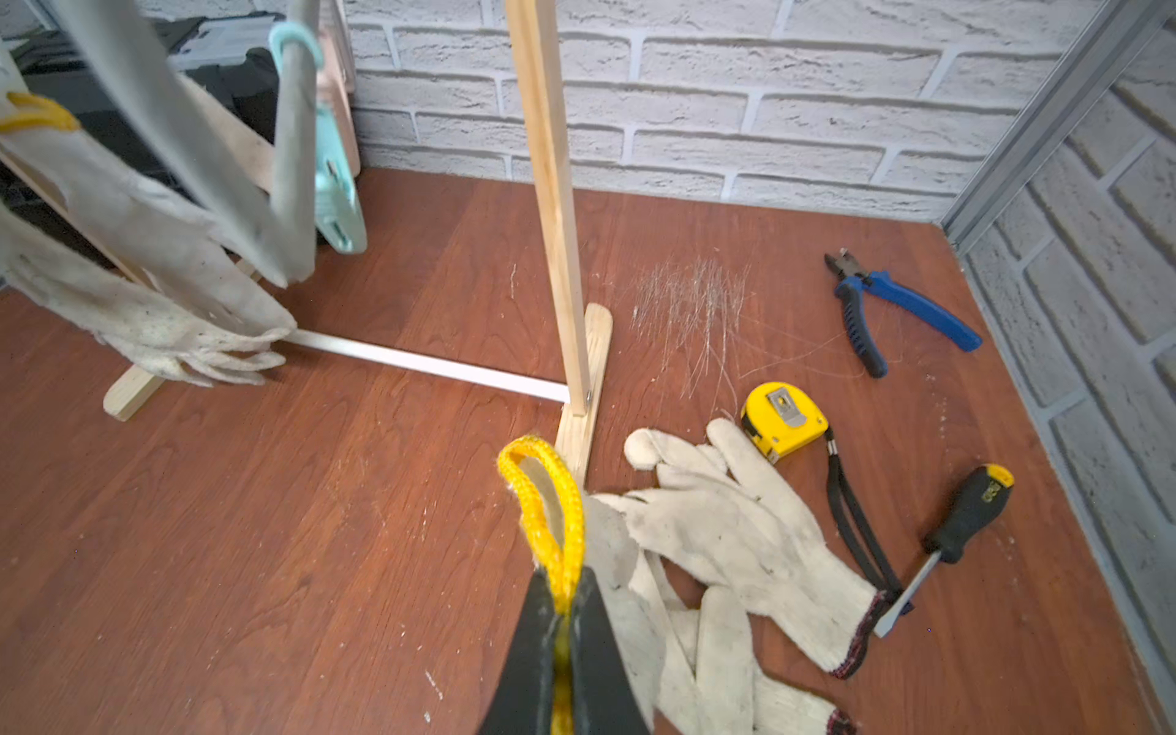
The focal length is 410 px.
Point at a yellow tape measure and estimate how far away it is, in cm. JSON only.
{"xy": [783, 420], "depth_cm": 33.7}
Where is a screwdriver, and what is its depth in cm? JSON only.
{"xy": [954, 535], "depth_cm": 29.5}
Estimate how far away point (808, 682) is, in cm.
26.2
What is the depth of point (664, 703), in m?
0.241
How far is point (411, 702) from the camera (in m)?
0.259
